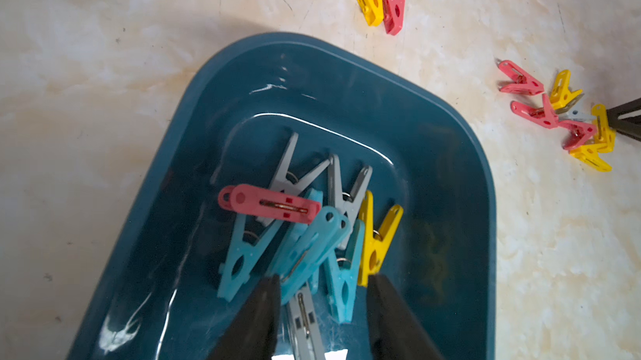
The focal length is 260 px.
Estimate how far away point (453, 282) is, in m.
0.149
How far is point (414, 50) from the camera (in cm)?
23.7
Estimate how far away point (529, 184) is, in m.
0.254
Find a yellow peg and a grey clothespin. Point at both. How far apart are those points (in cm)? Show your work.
Yellow peg: pixel (564, 97), depth ≈ 29.1 cm
Grey clothespin: pixel (347, 206), depth ≈ 16.8 cm
Offset in the image plane ≈ 26.6 cm
Depth offset = 29.1 − 16.8 = 12.3 cm
Distance = √(offset in the image plane² + depth offset²) = √(26.6² + 12.3²) = 29.3 cm
